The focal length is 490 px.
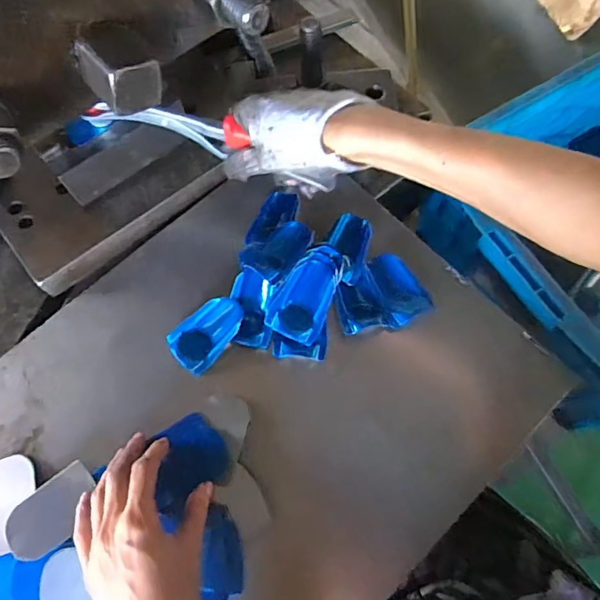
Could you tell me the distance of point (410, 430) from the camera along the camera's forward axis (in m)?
0.413

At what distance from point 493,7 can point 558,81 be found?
134.2 centimetres

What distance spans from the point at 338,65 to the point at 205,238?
0.812 feet

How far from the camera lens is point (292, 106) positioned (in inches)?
12.88

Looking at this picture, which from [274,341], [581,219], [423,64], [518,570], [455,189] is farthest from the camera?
[423,64]

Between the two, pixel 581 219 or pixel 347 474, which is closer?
pixel 581 219

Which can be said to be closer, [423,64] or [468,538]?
[468,538]

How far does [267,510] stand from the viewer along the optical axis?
0.371m

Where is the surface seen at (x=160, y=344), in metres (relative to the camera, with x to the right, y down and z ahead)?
(-0.118, 0.038, 0.415)

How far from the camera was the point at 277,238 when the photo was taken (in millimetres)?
430

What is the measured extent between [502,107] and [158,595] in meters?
0.534

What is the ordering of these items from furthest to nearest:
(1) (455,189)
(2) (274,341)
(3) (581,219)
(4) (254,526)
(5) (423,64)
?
(5) (423,64) > (2) (274,341) > (4) (254,526) > (1) (455,189) > (3) (581,219)

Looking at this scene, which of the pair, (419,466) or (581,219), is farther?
(419,466)

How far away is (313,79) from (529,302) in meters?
0.271

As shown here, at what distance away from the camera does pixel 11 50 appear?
229 mm

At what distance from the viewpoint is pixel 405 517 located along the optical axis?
383 mm

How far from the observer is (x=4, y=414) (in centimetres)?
40.3

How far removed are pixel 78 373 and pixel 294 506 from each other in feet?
0.681

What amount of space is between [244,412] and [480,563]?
28.0 centimetres

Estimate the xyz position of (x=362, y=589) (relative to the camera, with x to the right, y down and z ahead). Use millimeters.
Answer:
(47, 218, 369)

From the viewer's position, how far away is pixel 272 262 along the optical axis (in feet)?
1.376

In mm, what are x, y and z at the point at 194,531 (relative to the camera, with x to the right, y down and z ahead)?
(-71, 155, 330)

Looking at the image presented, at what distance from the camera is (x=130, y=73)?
0.769ft
